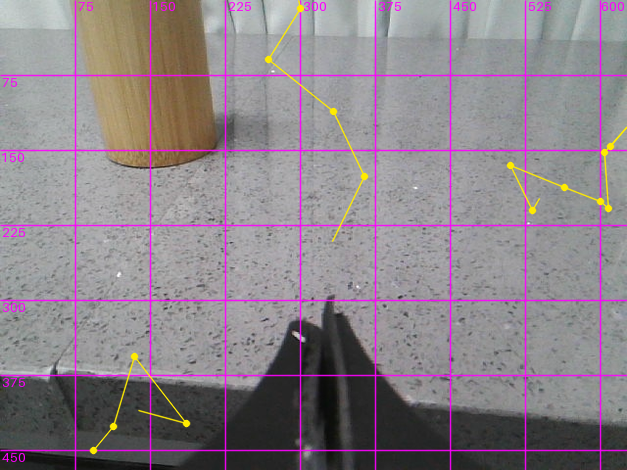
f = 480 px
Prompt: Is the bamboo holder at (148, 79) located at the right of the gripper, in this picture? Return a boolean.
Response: False

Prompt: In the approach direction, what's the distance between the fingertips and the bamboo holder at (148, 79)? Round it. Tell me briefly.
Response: The bamboo holder at (148, 79): 9 inches.

